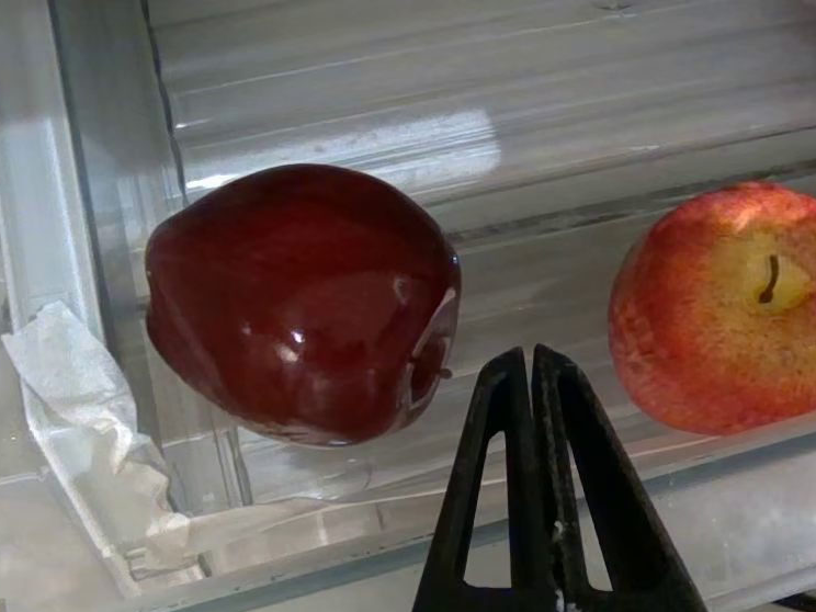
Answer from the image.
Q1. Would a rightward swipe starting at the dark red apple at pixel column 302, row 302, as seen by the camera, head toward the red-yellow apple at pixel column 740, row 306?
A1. yes

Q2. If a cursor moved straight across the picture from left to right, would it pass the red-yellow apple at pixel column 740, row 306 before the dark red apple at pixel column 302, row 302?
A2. no

